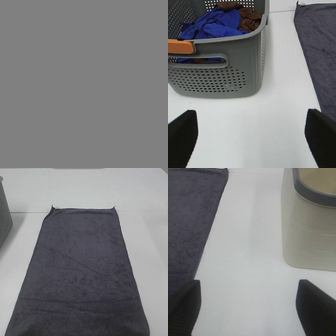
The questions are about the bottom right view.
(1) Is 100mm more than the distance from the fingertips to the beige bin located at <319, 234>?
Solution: no
